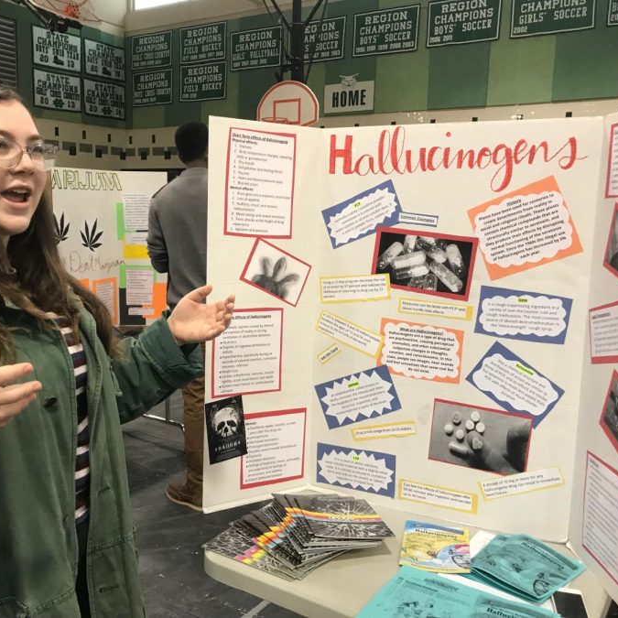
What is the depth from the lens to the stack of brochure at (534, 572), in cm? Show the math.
Edges: (483, 545), (568, 584)
Real size parallel to the image plane ≈ 18.6 cm
Apparent size = √((568 - 483)² + (584 - 545)²) = 94 px
Focal length ≈ 580 px
Depth = focal length × real size / apparent size = 580 × 18.6 / 94 = 114.8 cm
